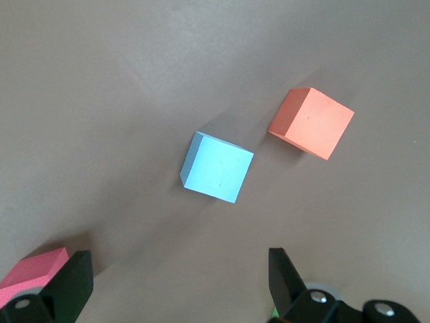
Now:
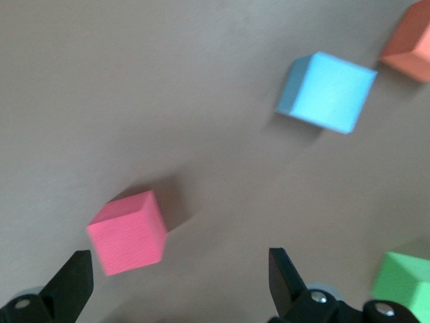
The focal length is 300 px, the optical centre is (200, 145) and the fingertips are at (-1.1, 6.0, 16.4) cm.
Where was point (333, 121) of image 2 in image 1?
[220, 193]
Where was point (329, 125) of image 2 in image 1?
[217, 196]
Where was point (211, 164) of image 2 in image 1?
[123, 222]
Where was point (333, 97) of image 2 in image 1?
[219, 174]
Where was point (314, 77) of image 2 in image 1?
[203, 156]
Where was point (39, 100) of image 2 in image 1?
out of view
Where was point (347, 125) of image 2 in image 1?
[232, 196]
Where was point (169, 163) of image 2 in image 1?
[83, 221]
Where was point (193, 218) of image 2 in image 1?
[109, 269]
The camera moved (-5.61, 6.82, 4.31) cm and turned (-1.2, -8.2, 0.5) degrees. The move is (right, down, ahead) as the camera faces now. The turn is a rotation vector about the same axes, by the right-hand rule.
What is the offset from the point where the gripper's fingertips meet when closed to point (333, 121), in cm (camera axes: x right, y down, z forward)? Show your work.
Same point in image 1: (220, 193)
Lens distortion: small
Corrected for the turn = (220, 193) rotated by (1.2, 8.2, -0.5) degrees = (264, 187)
Shift in x = 264 - 333 = -69 px
Pixels from centre = 264 - 200 = 64 px
Depth = (focal length × move right - pixels from centre × move ahead) / shift = (300 × (-5.61) - 64 × 4.31) / (-69) = (-1683 - 275.84) / (-69) = -1958.84 / (-69) = 28.4 cm
Right of the camera = (x - centre x) × depth / focal length = (333 - 200) × 28.4 / 300 = 12.6 cm
Down from the camera = (y - centre y) × depth / focal length = (121 - 145) × 28.4 / 300 = -2.3 cm
From the fingertips = (right, down, depth) - fingertips = (12.6, -2.3, 28.4) - (-1.1, 6.0, 16.4) = (13.7, -8.3, 12.0) cm
Between the fingers? no
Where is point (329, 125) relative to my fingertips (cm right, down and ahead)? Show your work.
Same point in image 1: (217, 196)
Lens distortion: small
Corrected for the turn = (217, 196) rotated by (1.2, 8.2, -0.5) degrees = (261, 190)
Shift in x = 261 - 329 = -68 px
Pixels from centre = 261 - 200 = 61 px
Depth = (focal length × move right - pixels from centre × move ahead) / shift = (300 × (-5.61) - 61 × 4.31) / (-68) = (-1683 - 262.91) / (-68) = -1945.91 / (-68) = 28.6 cm
Right of the camera = (x - centre x) × depth / focal length = (329 - 200) × 28.6 / 300 = 12.3 cm
Down from the camera = (y - centre y) × depth / focal length = (125 - 145) × 28.6 / 300 = -1.9 cm
From the fingertips = (right, down, depth) - fingertips = (12.3, -1.9, 28.6) - (-1.1, 6.0, 16.4) = (13.4, -7.9, 12.2) cm
Between the fingers? no
